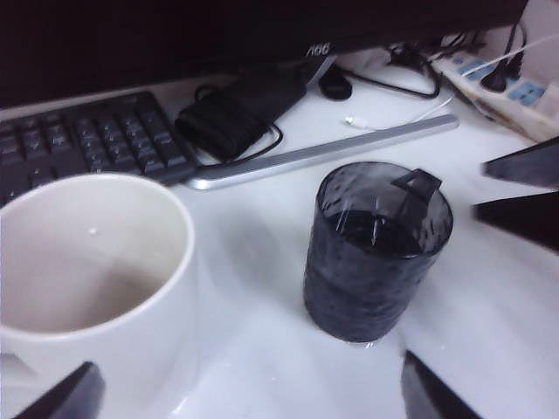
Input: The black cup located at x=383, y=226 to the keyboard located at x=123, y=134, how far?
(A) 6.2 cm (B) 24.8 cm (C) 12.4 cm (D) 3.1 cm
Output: (B) 24.8 cm
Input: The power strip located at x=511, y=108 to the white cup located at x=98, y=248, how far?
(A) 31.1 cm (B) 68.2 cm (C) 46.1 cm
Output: (C) 46.1 cm
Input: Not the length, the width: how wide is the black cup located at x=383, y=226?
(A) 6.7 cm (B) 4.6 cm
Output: (A) 6.7 cm
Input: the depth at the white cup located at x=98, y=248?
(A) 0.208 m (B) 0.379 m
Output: (A) 0.208 m
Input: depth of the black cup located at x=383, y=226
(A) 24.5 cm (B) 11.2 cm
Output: (A) 24.5 cm
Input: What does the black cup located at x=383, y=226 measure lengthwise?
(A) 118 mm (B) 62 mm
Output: (A) 118 mm
